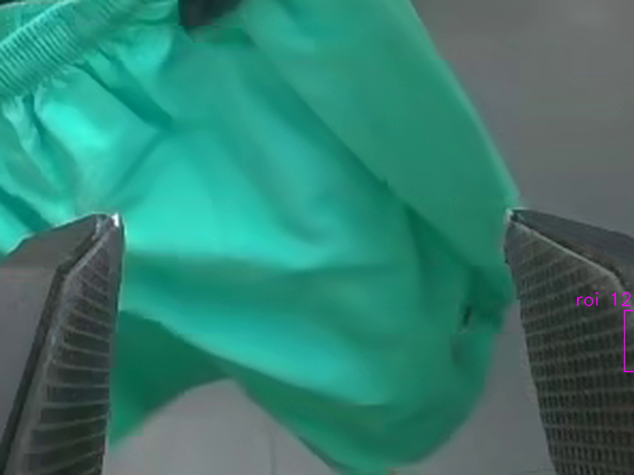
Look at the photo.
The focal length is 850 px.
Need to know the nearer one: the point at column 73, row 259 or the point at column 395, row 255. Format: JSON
{"value": "point at column 73, row 259"}

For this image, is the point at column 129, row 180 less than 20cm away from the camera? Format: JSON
{"value": false}

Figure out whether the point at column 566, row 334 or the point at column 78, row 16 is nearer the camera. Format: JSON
{"value": "point at column 566, row 334"}

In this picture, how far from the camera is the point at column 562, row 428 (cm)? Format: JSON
{"value_cm": 9.6}

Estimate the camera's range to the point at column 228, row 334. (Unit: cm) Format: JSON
{"value_cm": 38.7}

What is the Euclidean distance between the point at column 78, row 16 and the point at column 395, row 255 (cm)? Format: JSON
{"value_cm": 17.8}

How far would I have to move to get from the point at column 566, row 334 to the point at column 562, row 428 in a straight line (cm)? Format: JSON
{"value_cm": 1.1}

